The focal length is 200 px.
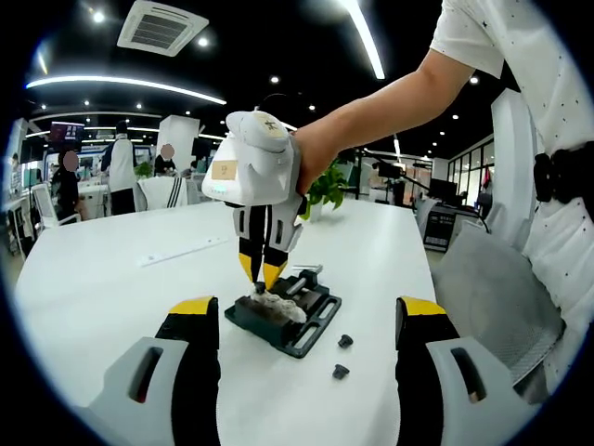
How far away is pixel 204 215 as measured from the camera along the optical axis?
0.87 m

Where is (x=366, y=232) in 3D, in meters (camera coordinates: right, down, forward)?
(0.266, 0.073, 0.802)

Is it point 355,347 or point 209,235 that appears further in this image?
point 209,235

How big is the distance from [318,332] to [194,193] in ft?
3.84

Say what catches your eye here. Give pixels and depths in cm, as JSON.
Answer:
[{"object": "vise", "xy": [283, 318], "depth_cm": 21.9}]

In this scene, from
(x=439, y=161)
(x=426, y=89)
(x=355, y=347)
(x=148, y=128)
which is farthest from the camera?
(x=439, y=161)

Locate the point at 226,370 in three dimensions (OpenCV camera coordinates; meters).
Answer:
(-0.090, 0.182, 0.163)

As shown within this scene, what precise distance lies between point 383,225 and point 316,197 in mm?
402

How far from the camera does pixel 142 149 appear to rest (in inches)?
167.25

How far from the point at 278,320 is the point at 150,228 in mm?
679

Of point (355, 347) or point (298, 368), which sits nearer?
point (298, 368)

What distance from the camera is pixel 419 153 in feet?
18.16

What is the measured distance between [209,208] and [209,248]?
0.58 meters

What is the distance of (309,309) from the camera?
267 mm

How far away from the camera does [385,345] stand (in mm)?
219

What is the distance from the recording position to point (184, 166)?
15.806 feet

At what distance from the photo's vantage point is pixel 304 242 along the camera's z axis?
2.106ft

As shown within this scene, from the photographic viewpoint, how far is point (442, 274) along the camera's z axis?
38.2cm
